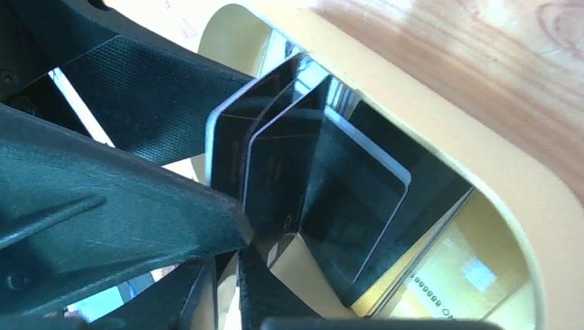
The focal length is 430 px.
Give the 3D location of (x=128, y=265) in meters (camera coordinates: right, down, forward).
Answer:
(-0.043, 0.026, 0.108)

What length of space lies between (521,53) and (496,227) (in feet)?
0.181

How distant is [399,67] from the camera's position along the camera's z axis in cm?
17.7

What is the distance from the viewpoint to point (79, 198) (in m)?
0.101

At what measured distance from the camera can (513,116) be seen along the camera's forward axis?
0.145m

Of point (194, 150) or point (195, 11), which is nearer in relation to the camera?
point (194, 150)

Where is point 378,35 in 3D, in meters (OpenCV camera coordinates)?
(0.035, -0.053, 0.183)

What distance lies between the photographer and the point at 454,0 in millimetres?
157

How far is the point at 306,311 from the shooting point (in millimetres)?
81

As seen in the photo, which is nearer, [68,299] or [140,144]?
[68,299]

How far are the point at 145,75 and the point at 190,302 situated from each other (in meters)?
0.094

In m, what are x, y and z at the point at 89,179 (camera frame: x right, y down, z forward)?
(-0.048, 0.003, 0.097)

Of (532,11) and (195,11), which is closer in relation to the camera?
(532,11)

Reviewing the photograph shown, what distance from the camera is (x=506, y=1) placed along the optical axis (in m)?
0.144

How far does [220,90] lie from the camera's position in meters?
0.147

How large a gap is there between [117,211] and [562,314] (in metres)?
0.110

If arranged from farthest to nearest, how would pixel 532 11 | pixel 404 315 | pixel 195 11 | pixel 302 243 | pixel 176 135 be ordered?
pixel 195 11 > pixel 302 243 > pixel 404 315 > pixel 176 135 > pixel 532 11

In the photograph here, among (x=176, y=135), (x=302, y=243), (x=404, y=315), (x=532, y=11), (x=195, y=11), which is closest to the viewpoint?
(x=532, y=11)

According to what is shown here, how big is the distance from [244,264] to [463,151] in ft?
0.212

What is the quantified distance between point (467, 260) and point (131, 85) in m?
0.133

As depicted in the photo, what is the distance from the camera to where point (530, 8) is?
0.139 metres

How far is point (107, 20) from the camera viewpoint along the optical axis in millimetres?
145

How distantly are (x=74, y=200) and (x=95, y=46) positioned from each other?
2.69 inches
